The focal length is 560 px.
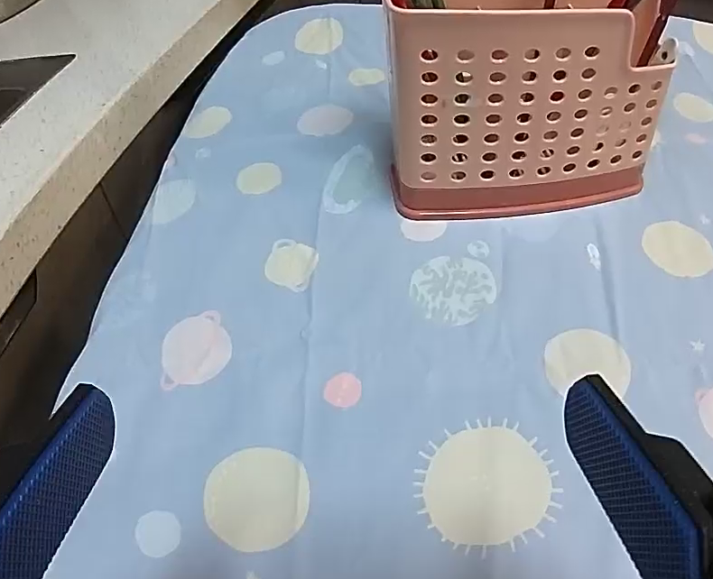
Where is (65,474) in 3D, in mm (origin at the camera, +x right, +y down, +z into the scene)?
(-52, 35, 88)

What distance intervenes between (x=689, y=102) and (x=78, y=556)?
0.583m

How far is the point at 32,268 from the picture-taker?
13.14 inches

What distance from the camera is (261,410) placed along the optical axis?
28.4 centimetres

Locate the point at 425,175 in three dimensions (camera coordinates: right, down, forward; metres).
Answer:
(0.044, -0.072, 0.344)

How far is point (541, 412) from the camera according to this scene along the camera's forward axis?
27.1 cm

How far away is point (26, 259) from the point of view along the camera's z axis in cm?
32.3

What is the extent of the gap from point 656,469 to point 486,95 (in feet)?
0.837

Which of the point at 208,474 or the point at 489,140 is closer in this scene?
the point at 208,474

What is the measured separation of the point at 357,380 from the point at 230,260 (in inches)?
4.71

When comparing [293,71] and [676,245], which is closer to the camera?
[676,245]

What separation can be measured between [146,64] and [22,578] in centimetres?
45.0

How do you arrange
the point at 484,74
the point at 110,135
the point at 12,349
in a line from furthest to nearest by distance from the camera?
the point at 110,135 > the point at 12,349 > the point at 484,74

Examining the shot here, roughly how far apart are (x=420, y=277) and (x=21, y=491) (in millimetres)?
278

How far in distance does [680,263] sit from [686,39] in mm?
349

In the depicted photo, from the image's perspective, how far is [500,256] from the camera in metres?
0.338

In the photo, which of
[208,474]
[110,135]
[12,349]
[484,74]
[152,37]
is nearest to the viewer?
[208,474]

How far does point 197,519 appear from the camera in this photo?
0.808 feet

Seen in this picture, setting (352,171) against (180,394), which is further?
(352,171)

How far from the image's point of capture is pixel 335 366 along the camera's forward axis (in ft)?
0.978

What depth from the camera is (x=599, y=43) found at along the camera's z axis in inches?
10.46

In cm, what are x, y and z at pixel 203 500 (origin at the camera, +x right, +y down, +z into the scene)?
(-7.3, 10.5, 25.3)

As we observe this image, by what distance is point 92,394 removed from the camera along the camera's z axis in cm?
10.0
